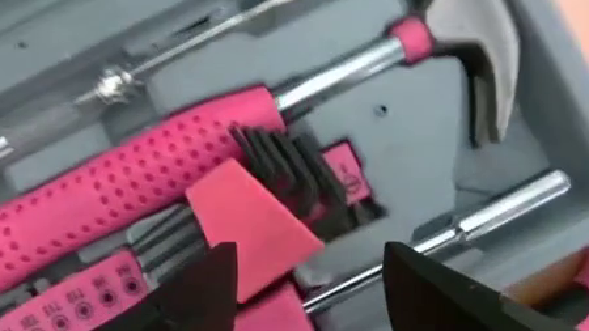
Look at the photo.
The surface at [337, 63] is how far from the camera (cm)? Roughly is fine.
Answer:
Around 13 centimetres.
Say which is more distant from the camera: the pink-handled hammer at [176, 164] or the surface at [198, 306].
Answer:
The pink-handled hammer at [176, 164].
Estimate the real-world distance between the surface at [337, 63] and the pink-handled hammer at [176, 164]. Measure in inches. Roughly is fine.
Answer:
Around 2 inches.
